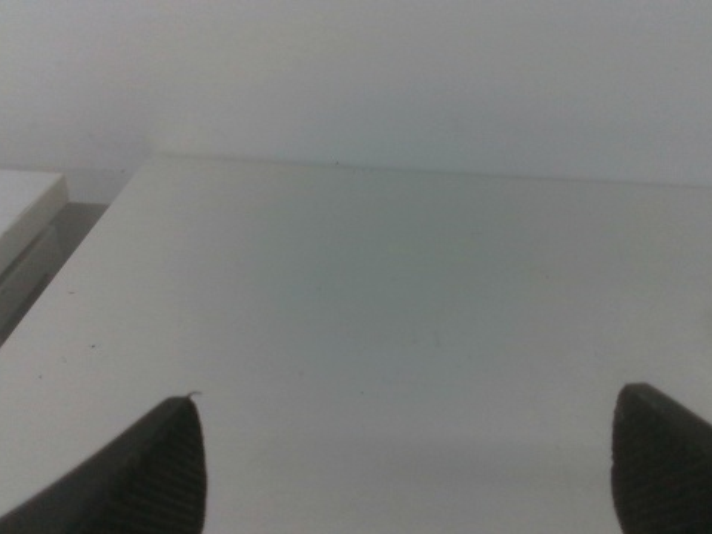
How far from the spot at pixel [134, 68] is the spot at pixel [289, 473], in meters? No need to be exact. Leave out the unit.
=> 0.42
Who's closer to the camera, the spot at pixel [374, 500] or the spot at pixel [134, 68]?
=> spot at pixel [374, 500]
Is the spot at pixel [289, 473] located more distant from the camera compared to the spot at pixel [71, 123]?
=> No
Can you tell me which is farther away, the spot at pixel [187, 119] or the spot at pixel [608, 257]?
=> spot at pixel [187, 119]
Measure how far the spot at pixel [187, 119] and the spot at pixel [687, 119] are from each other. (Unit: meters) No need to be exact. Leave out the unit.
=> 0.45
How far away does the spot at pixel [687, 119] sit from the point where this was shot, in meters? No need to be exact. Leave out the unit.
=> 0.59
